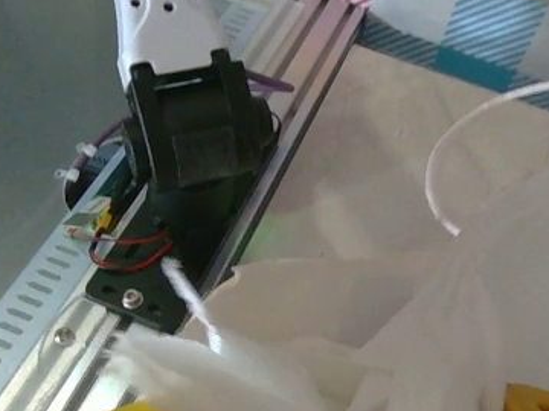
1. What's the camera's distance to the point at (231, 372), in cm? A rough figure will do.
approx. 9cm
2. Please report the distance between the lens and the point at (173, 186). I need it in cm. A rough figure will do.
approx. 37cm
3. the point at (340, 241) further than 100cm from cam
no
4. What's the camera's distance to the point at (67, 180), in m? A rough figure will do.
approx. 0.49m
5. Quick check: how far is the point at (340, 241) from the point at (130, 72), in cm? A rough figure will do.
approx. 21cm
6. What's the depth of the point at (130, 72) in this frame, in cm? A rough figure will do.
approx. 35cm
